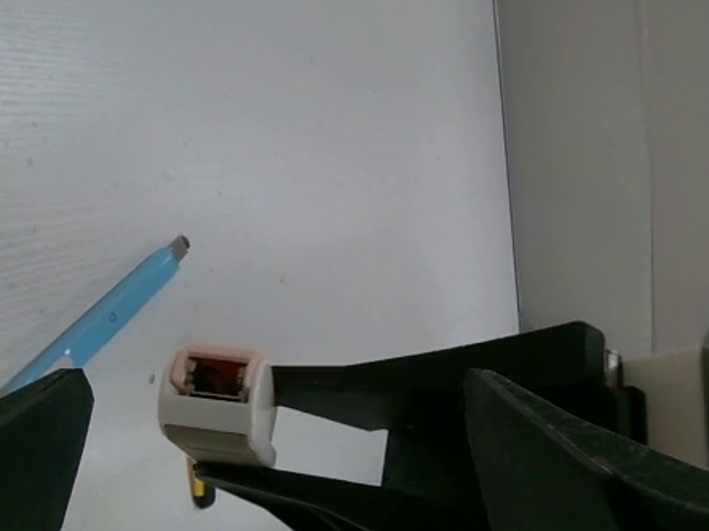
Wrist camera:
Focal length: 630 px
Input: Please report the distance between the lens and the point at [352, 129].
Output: 20.7 in
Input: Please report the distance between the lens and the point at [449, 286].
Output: 26.4 in
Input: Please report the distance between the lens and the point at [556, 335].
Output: 7.5 in
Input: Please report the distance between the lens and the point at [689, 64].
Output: 29.9 in
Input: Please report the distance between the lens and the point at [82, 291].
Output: 12.5 in
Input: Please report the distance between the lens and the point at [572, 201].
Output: 33.6 in
